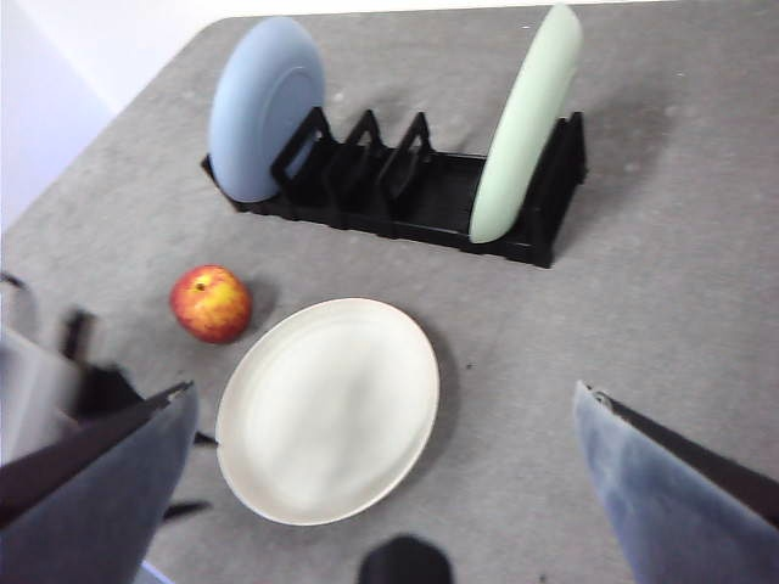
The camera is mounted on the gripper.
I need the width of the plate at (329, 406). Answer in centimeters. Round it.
Close to 20 centimeters.
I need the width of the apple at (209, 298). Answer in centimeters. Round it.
Close to 8 centimeters.
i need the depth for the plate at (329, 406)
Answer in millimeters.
483 millimeters from the camera.
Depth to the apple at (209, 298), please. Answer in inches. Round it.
I'd estimate 21 inches.
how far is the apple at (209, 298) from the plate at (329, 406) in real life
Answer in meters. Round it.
About 0.16 meters, straight-line.
